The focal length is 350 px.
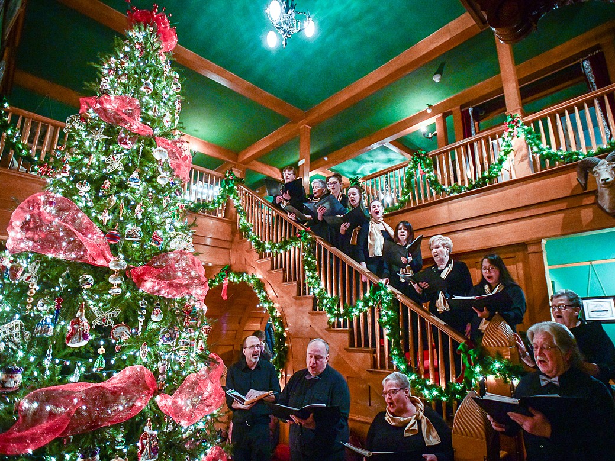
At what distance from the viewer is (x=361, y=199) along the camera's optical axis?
5.25 meters

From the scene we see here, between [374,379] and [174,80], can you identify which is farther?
[374,379]

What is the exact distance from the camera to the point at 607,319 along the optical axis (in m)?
6.74

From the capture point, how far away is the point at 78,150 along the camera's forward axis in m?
2.37

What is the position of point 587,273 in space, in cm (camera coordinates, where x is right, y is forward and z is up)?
(604, 729, -93)

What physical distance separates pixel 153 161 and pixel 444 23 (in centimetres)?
620

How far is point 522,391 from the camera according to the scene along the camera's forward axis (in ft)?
7.69

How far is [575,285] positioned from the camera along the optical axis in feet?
24.5

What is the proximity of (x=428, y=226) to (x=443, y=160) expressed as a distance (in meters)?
1.27

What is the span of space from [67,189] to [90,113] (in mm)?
570

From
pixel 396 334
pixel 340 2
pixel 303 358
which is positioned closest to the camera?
pixel 396 334

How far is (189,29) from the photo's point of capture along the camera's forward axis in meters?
6.55

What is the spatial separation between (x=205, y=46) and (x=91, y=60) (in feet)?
8.31

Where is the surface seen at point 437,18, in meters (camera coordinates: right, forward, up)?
(2.35, 6.19, 3.83)

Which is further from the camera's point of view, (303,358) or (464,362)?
(303,358)

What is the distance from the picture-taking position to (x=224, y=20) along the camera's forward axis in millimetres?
6324

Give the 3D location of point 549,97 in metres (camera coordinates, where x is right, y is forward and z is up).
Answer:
(5.56, 7.79, 3.04)

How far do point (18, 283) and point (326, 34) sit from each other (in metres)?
6.39

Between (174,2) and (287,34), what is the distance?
7.32ft

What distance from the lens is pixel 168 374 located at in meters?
2.17

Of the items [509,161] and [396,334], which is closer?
[396,334]

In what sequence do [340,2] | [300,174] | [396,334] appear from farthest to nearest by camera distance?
[300,174]
[340,2]
[396,334]

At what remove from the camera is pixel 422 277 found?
12.9ft
